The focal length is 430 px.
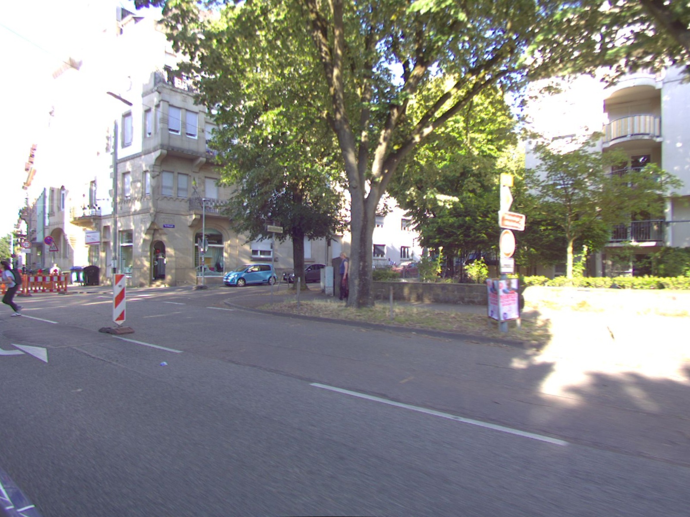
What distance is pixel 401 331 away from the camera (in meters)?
10.3

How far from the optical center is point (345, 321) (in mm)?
11835

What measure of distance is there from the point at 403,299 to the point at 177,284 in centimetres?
1782

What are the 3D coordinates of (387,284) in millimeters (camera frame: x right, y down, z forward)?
(1651, 975, 16836)

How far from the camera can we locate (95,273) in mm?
30443

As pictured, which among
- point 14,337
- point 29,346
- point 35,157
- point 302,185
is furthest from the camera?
point 35,157

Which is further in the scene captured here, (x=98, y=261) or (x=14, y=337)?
(x=98, y=261)

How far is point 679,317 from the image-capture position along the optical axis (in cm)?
1092

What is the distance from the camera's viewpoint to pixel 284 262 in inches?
1345

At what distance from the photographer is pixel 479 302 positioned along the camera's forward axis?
13.9 meters

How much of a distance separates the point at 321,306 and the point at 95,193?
978 inches

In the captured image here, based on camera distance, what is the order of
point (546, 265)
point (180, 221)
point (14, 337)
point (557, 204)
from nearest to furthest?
point (14, 337), point (557, 204), point (546, 265), point (180, 221)

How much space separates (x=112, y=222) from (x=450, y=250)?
898 inches

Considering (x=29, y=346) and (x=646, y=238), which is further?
(x=646, y=238)

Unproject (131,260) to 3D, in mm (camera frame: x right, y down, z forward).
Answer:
(-14905, 136, 29606)

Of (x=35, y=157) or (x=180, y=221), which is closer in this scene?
(x=180, y=221)

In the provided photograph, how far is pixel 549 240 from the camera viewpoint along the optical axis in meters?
22.6

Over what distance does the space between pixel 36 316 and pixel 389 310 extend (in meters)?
11.6

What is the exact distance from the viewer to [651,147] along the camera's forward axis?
23.0m

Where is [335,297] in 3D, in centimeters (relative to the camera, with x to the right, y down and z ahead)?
(-41, 155, 1779)

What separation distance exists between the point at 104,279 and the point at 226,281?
34.0 ft

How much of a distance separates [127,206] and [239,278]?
9.17 metres

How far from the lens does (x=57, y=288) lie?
76.0ft
